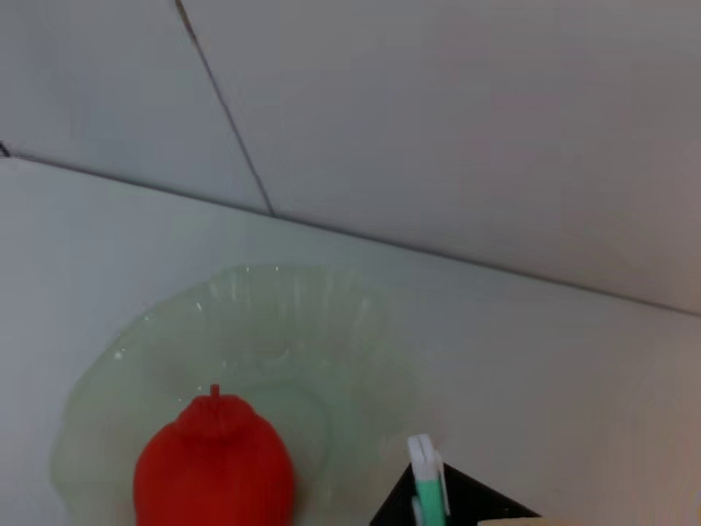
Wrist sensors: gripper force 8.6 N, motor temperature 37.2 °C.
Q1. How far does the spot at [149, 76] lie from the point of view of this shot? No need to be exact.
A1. 531 millimetres

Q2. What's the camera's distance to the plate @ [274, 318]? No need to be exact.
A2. 455 millimetres

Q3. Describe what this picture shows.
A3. A red, rounded object with a short stem-like tip sits on a pale green translucent plate on a white surface, with a white and green object at the bottom edge and light panels or tiles behind.

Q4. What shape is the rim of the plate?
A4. The plate is roundish with a scalloped, wavy rim.

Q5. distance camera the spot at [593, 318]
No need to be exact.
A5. 430 millimetres

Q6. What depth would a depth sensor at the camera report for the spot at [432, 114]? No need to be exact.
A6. 405 millimetres

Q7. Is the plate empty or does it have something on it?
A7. The plate has something on it.

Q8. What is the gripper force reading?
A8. 8.6 N

